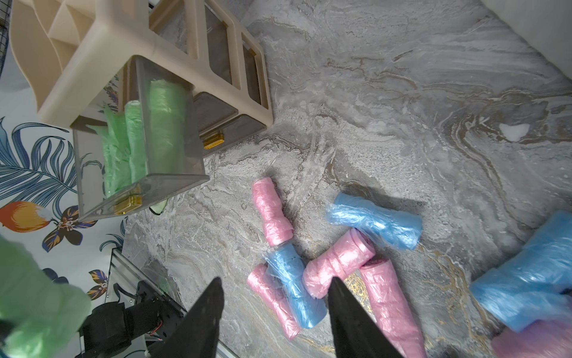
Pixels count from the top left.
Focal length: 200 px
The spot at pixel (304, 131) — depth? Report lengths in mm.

The camera is 333 mm from the spot at pixel (304, 131).

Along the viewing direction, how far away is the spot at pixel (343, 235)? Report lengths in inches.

The camera is 10.4 in from the spot at pixel (343, 235).

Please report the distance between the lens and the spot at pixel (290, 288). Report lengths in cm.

Close to 28.3 cm.

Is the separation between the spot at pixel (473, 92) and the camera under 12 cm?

No.

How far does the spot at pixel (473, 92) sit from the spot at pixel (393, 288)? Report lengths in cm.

Best guess: 22.7 cm.

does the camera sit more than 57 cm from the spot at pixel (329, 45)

No.

